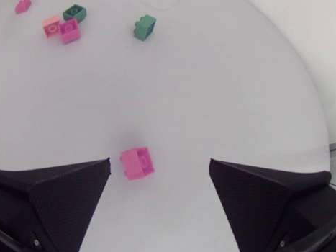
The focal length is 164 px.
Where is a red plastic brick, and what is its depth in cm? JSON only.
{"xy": [136, 163], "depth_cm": 15.9}
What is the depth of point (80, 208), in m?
0.063
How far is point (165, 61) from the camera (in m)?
0.243
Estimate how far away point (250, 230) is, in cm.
5.3
